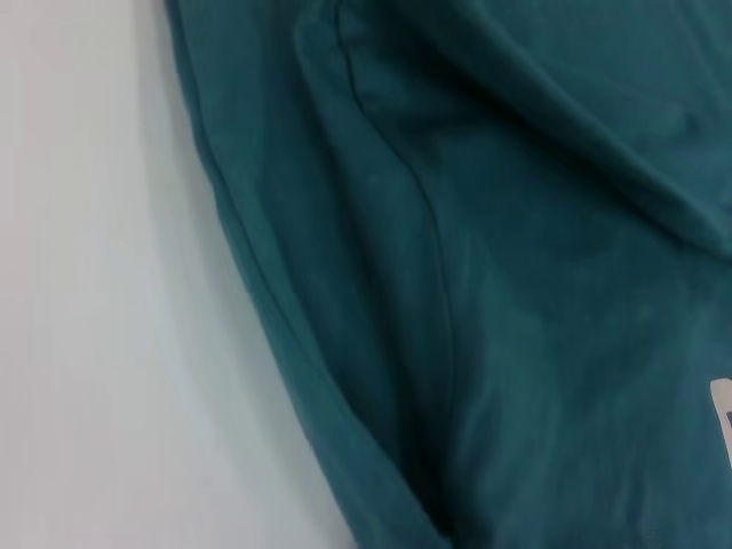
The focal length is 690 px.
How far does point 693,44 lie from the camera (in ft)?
1.098

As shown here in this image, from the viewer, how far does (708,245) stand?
292mm

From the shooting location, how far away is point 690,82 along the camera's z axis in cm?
32.5

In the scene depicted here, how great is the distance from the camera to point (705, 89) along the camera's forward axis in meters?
0.328

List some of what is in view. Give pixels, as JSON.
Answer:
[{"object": "fabric", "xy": [480, 297]}]

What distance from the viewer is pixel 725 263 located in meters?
0.296

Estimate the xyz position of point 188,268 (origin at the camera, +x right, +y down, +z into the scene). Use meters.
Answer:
(-0.047, -0.003, 0.195)

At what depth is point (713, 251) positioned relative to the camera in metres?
0.293

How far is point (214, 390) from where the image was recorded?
192mm

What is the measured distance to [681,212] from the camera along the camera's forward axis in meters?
0.286

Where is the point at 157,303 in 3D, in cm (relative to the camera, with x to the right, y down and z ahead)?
(-5.4, 0.7, 18.9)
